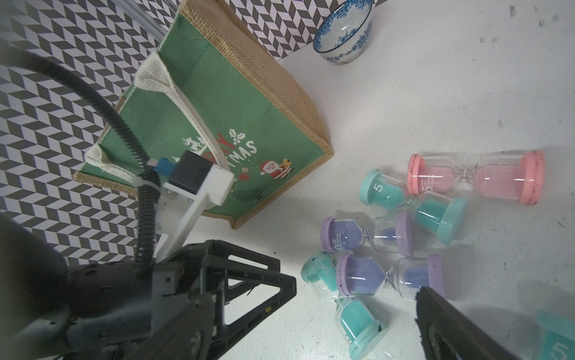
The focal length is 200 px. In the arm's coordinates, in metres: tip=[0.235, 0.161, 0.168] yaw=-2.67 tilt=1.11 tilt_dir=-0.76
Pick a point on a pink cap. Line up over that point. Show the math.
Pink cap: pixel (534, 159)
Spot straight below the gripper: (388, 312)
Gap right in the picture ≈ 0.147 m
Gap up in the picture ≈ 0.101 m
Picture right, in the arm's axes = (cos(yaw), sin(yaw)) = (cos(-2.67), sin(-2.67)) = (-0.891, -0.454)
Picture up, in the arm's axes = (-sin(yaw), cos(yaw)) = (0.454, -0.891)
Move = gap right × picture right + gap up × picture up = 0.147 × (-0.891, -0.454) + 0.101 × (0.454, -0.891) = (-0.085, -0.157) m
Target = tip + move = (0.235, 0.161) + (-0.085, -0.157) = (0.150, 0.004) m
Length of the move = √((-0.085)² + (-0.157)²) = 0.179 m
Lined up before the move (within 0.02 m)? 0.179 ≥ 0.02, so no
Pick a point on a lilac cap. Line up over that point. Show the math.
Lilac cap: pixel (404, 226)
Spot straight below the gripper: (388, 312)
Gap right in the picture ≈ 0.038 m
Gap up in the picture ≈ 0.068 m
Picture right, in the arm's axes = (cos(yaw), sin(yaw)) = (cos(-2.67), sin(-2.67)) = (-0.891, -0.454)
Picture up, in the arm's axes = (-sin(yaw), cos(yaw)) = (0.454, -0.891)
Move = gap right × picture right + gap up × picture up = 0.038 × (-0.891, -0.454) + 0.068 × (0.454, -0.891) = (-0.003, -0.078) m
Target = tip + move = (0.235, 0.161) + (-0.003, -0.078) = (0.232, 0.083) m
Length of the move = √((-0.003)² + (-0.078)²) = 0.078 m
Lined up before the move (within 0.02 m)? 0.078 ≥ 0.02, so no
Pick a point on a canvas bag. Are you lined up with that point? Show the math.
Canvas bag: pixel (258, 113)
Spot straight below the gripper: (388, 312)
Gap right in the picture ≈ -0.084 m
Gap up in the picture ≈ 0.202 m
Picture right, in the arm's axes = (cos(yaw), sin(yaw)) = (cos(-2.67), sin(-2.67)) = (-0.891, -0.454)
Picture up, in the arm's axes = (-sin(yaw), cos(yaw)) = (0.454, -0.891)
Move = gap right × picture right + gap up × picture up = -0.084 × (-0.891, -0.454) + 0.202 × (0.454, -0.891) = (0.167, -0.142) m
Target = tip + move = (0.235, 0.161) + (0.167, -0.142) = (0.402, 0.019) m
Length of the move = √(0.167² + (-0.142)²) = 0.219 m
Lined up (within 0.02 m)? 0.219 ≥ 0.02, so no
